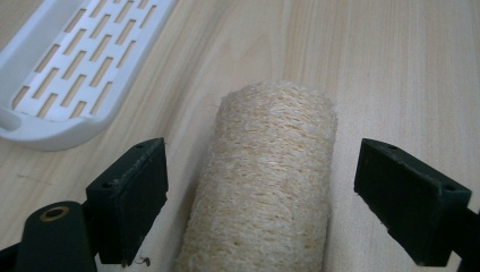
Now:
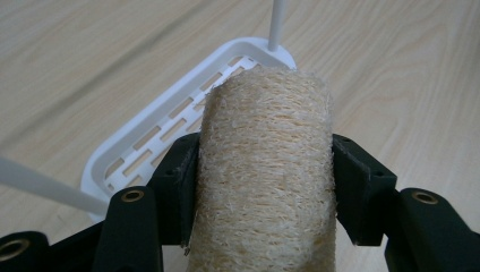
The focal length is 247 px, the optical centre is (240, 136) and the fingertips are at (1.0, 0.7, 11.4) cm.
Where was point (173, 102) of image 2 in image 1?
[63, 13]
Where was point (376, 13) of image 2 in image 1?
out of view
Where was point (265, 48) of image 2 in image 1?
out of view
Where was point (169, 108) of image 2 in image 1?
[60, 23]
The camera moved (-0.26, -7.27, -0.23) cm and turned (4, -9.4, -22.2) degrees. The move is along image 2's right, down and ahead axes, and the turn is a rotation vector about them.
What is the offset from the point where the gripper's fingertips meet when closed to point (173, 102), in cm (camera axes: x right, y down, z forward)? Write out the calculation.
In image 1: (63, 13)
Lens distortion: small
With the camera's turn undone = (63, 13) rotated by (-4, 9.4, 22.2) degrees = (170, -1)
Parallax in y = -1 - 102 = -103 px
Pixels from centre = -1 - 136 = -137 px
Depth = (focal length * move down - pixels from centre * move ahead) / parallax = (247 * (-7.27) - (-137) * (-0.23)) / (-103) = (-1795.69 - 31.51) / (-103) = -1827.2 / (-103) = 17.7 cm
Right of the camera = (x - centre x) * depth / focal length = (173 - 240) * 17.7 / 247 = -4.8 cm
Down from the camera = (y - centre y) * depth / focal length = (102 - 136) * 17.7 / 247 = -2.4 cm
Offset = (right, down, depth) - fingertips = (-4.8, -2.4, 17.7) - (1.0, 0.7, 11.4) = (-5.8, -3.1, 6.3) cm
If I closed now, would that point be between the fingertips? no
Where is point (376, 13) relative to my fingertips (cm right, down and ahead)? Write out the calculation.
In image 1: out of view, so can't triangulate
Estimated depth ≈ 23.2 cm
Right of the camera ≈ 13.0 cm
Down from the camera ≈ -11.7 cm
Offset = (right, down, depth) - fingertips = (13.0, -11.7, 23.2) - (1.0, 0.7, 11.4) = (12.0, -12.4, 11.8) cm
If I closed now, would that point be between the fingertips? no
